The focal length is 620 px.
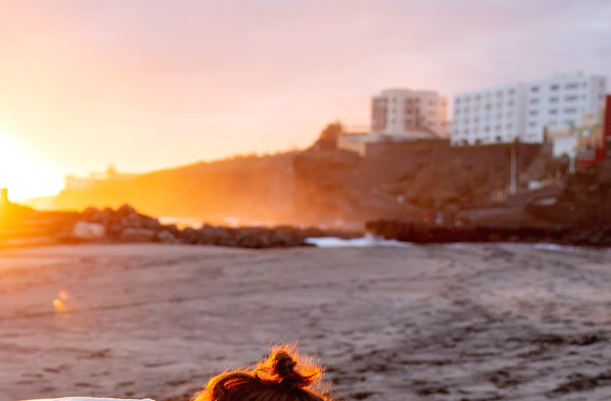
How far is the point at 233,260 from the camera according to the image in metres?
14.4

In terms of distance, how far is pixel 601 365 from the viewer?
222 inches

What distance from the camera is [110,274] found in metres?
11.6

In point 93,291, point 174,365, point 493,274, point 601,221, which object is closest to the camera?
point 174,365

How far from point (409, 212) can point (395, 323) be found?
2353 inches

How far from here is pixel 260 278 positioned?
1147 cm

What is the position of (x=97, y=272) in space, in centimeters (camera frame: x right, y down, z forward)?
(-394, 137, 1178)

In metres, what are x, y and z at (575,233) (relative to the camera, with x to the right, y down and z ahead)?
(10.55, 1.29, 24.28)

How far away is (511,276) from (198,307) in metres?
6.69

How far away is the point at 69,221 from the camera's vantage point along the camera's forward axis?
18.4 meters

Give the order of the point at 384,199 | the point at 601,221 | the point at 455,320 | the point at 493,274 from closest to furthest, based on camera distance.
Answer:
the point at 455,320 → the point at 493,274 → the point at 601,221 → the point at 384,199

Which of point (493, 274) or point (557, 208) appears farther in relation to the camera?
point (557, 208)

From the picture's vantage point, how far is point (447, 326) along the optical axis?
739 centimetres

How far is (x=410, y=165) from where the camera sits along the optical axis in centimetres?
7950

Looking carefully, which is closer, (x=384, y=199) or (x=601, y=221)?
(x=601, y=221)

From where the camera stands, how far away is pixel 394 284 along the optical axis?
11047 millimetres

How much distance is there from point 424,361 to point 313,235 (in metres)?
17.3

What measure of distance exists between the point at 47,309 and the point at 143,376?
3.48m

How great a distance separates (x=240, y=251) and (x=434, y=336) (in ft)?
33.5

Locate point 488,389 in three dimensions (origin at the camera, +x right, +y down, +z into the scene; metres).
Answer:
(1.47, 1.51, 4.98)

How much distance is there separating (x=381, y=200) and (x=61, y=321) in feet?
214

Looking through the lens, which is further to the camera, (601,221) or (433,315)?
(601,221)

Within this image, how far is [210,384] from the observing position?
4.80ft
